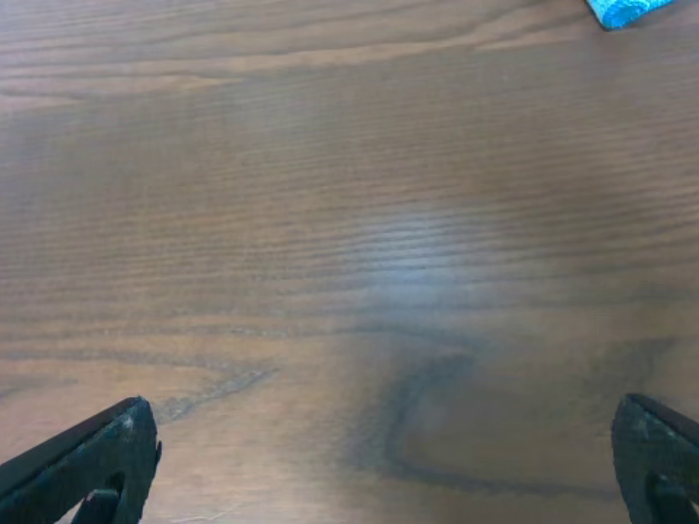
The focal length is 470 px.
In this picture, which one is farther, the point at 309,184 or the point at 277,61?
the point at 277,61

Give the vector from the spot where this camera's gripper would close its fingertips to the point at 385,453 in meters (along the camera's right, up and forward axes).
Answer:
(0.008, -0.036, 0.079)

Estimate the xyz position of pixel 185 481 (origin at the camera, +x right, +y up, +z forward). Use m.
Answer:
(-0.061, -0.083, 0.181)

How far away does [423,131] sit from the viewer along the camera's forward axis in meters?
0.245

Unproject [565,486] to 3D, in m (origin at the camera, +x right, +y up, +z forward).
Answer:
(0.075, -0.077, 0.158)

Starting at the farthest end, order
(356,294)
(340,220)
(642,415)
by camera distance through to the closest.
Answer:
1. (340,220)
2. (356,294)
3. (642,415)

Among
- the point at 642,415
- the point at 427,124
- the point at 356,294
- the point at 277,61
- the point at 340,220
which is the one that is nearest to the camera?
the point at 642,415

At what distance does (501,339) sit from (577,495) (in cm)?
5.9

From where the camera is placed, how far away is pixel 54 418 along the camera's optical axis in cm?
20.3

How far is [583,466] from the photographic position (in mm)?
159

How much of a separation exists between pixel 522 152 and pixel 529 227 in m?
0.044

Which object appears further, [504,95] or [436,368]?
[504,95]

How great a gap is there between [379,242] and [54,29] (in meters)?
0.302

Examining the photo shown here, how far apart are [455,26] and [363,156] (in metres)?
0.111

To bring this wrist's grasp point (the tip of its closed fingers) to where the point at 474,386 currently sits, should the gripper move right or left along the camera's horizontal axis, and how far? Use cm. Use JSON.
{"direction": "right", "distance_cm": 4.3}

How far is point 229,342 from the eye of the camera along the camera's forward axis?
0.205 meters

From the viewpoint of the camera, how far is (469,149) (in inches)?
9.22

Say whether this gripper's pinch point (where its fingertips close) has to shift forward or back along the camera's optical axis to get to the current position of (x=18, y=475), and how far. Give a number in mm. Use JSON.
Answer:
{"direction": "back", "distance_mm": 28}

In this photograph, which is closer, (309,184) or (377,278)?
(377,278)

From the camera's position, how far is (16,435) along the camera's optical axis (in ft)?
0.661

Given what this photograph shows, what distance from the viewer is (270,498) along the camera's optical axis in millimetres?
173

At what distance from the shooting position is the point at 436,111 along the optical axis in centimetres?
25.1

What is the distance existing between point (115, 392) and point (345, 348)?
0.099 metres

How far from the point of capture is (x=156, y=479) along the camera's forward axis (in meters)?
0.183

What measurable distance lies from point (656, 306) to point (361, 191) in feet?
0.452

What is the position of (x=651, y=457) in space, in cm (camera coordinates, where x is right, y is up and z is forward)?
(5.3, -3.5, 8.0)

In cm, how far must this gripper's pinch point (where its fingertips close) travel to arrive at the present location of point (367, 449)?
8.7
